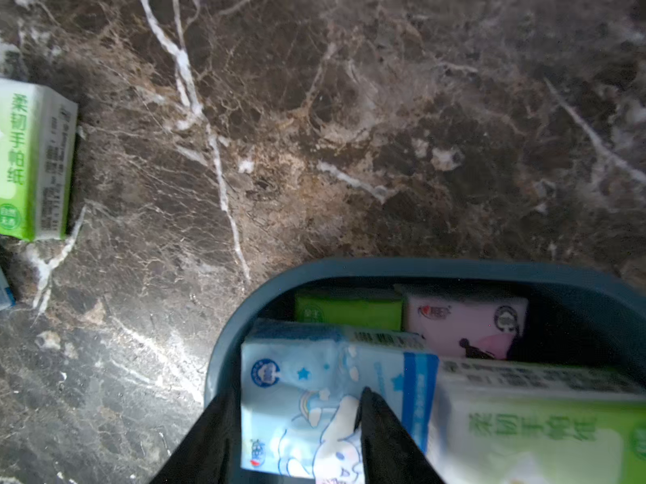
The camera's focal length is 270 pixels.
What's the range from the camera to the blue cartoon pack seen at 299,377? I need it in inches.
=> 3.8 in.
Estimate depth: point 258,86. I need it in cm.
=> 14.8 cm.
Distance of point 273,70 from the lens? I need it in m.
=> 0.148 m.
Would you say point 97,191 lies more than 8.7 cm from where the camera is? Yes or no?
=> Yes.
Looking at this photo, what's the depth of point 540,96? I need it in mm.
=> 155 mm.
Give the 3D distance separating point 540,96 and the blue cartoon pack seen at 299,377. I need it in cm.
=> 17.6 cm.
